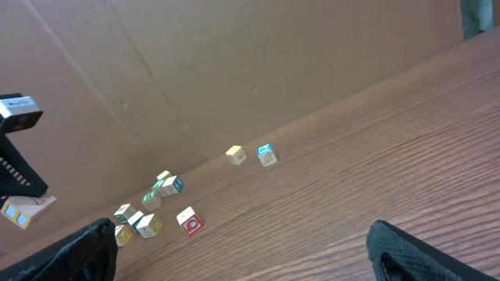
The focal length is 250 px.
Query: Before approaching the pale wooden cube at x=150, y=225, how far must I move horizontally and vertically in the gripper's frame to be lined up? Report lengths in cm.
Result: Left: 18.3 centimetres / down: 26.8 centimetres
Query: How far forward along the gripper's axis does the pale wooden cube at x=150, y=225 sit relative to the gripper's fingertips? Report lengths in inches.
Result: About 11.3 inches
